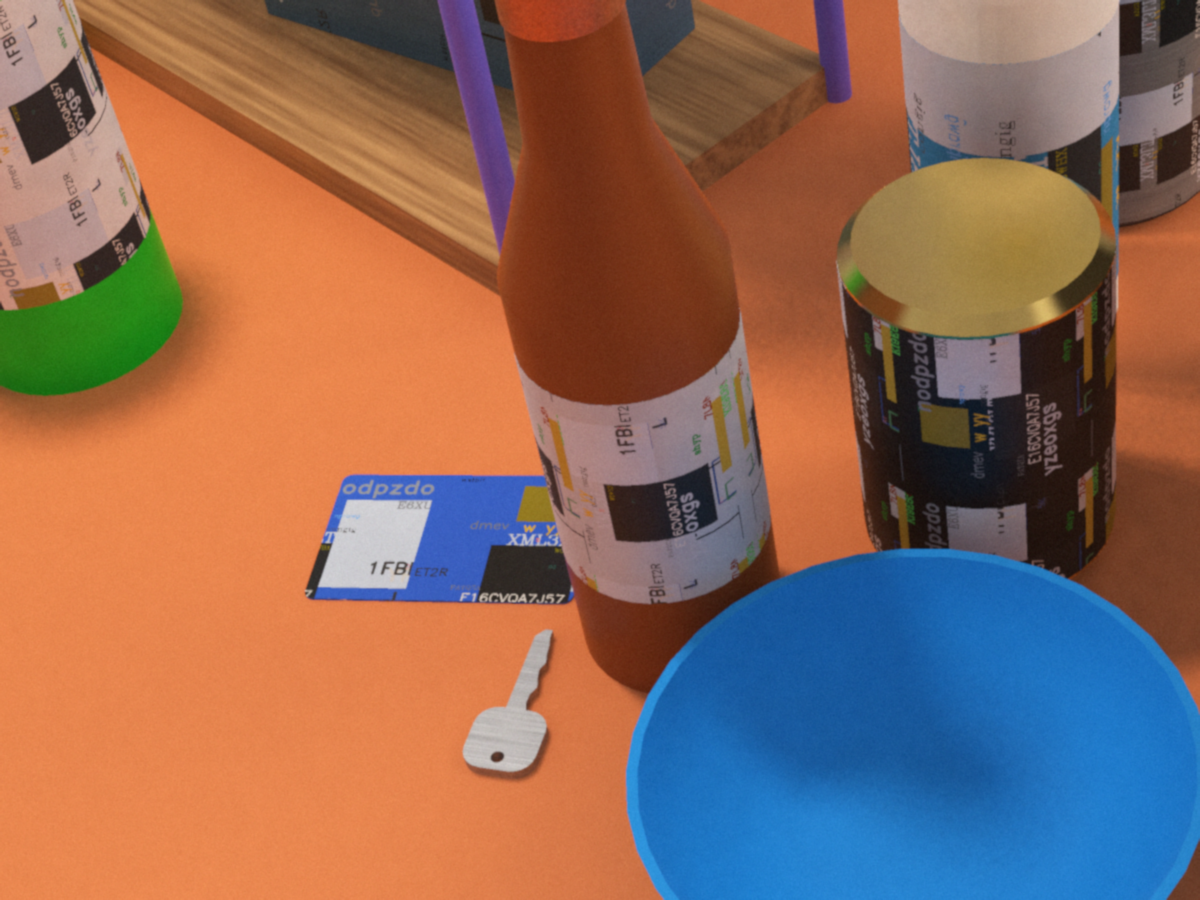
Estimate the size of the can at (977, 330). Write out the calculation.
Actual size ≈ 11.0 cm
Edges: (977, 158), (977, 552)
Size in the image = 552 - 158 = 394 px
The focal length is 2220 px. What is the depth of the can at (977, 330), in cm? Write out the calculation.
Depth = focal length · actual size / size in the image = 2220 · 11.0 / 394 = 62.0 cm
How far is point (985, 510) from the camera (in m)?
0.614
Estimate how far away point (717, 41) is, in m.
0.846
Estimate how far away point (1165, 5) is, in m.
0.693
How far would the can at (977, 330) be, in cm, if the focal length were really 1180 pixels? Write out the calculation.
Depth = focal length · actual size / size in the image = 1180 · 11.0 / 394 = 32.9 cm
